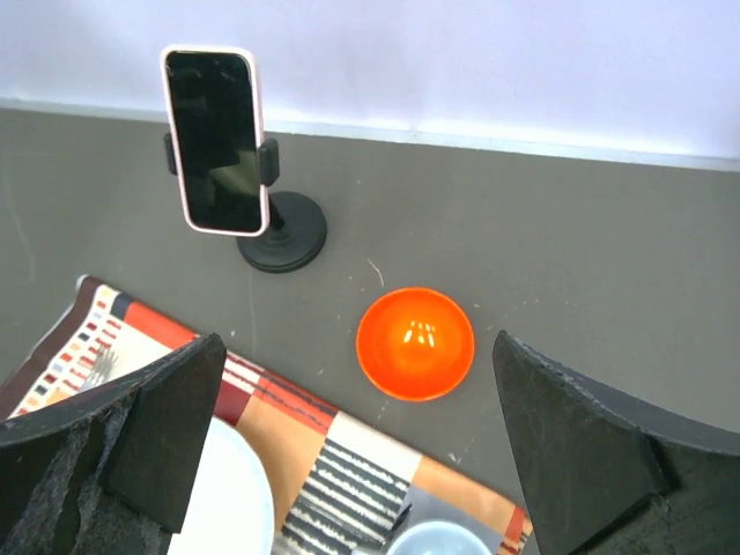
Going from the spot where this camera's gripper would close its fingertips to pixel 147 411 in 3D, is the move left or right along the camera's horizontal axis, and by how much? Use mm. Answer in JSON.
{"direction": "left", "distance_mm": 44}

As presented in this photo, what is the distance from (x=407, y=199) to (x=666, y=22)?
1.066ft

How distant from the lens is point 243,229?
1.330 ft

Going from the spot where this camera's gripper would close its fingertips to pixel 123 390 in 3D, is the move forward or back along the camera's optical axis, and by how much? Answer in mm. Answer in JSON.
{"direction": "back", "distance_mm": 55}

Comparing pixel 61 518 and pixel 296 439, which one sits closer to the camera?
pixel 61 518

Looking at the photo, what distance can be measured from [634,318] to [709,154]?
0.270m

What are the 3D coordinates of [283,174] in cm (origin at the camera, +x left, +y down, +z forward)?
(11.6, -14.5, 61.4)

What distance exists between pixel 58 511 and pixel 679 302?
0.579 metres

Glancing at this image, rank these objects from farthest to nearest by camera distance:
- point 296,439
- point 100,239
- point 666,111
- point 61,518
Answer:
point 100,239
point 666,111
point 296,439
point 61,518

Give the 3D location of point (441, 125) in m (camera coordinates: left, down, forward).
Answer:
(-0.099, -0.217, 0.629)

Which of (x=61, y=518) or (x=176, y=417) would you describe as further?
(x=176, y=417)

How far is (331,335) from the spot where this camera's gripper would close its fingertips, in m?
0.364

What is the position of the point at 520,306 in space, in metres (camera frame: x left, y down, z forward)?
(-0.169, 0.029, 0.507)

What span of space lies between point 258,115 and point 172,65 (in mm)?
72

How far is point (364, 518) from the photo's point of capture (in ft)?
1.386

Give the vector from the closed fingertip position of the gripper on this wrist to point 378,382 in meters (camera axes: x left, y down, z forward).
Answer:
(-0.012, 0.075, 0.280)

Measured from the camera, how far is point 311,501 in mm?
431

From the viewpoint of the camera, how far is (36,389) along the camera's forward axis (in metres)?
0.503

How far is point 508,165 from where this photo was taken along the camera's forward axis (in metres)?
0.594

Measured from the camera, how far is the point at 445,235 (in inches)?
21.82

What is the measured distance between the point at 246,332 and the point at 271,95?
34.2cm

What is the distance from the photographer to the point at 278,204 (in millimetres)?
571

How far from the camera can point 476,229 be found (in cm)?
55.4

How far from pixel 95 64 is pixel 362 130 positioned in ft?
1.295

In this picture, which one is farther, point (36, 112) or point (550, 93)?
point (36, 112)

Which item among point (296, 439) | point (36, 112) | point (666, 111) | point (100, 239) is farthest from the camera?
point (36, 112)

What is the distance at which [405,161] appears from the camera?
608 mm
